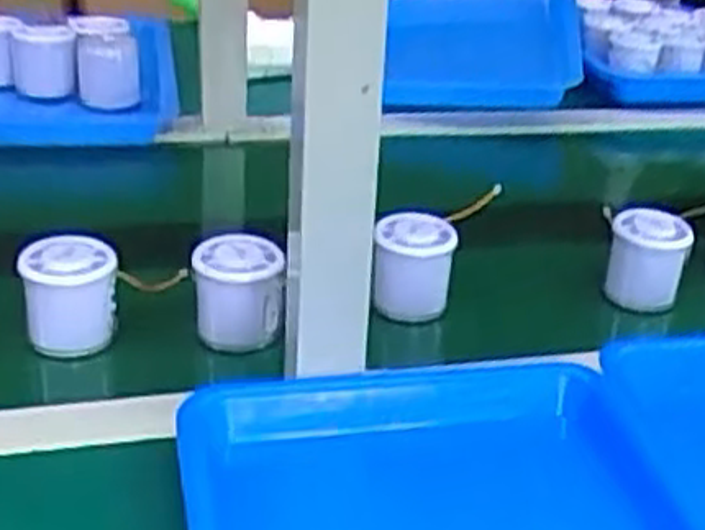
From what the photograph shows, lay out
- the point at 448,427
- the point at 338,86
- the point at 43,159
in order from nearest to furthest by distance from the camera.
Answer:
1. the point at 338,86
2. the point at 448,427
3. the point at 43,159

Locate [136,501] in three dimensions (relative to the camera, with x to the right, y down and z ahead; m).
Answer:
(-0.110, 0.120, 0.571)

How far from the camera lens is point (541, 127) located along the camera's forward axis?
4.012ft

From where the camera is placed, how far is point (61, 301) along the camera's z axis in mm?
695

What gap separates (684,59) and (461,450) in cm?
80.5

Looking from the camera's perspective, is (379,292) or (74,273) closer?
(74,273)

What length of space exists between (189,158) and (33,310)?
412mm

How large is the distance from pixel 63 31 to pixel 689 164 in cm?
72.6

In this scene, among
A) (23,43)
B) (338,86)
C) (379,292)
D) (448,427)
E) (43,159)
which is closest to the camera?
(338,86)

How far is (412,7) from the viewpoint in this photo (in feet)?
4.66

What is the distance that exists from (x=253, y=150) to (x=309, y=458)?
1.597 feet

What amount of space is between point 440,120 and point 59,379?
591 millimetres

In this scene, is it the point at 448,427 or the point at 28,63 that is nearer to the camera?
the point at 448,427

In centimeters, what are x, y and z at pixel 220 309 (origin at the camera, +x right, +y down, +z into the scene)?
(-8.4, 2.8, 71.0)

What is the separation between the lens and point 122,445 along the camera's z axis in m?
0.62

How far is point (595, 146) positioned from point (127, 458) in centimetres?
79.3

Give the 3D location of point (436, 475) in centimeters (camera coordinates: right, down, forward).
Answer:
(5.0, 12.5, 65.5)

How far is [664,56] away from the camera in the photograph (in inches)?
50.66

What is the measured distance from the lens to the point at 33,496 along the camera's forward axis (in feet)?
1.95

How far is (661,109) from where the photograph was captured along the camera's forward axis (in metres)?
1.28

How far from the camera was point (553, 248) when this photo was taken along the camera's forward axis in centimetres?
91.2

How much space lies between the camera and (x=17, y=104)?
3.989ft
